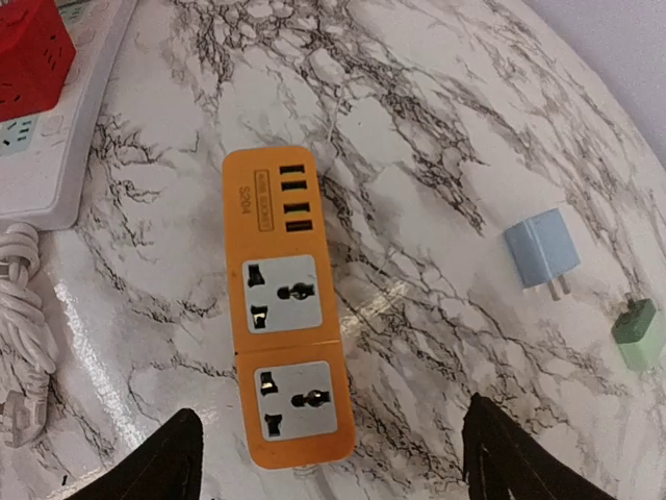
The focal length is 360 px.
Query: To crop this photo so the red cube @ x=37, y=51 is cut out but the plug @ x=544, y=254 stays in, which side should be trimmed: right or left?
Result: Left
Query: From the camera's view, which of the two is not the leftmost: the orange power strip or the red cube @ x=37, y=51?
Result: The orange power strip
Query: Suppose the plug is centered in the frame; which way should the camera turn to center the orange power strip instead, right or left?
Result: Left
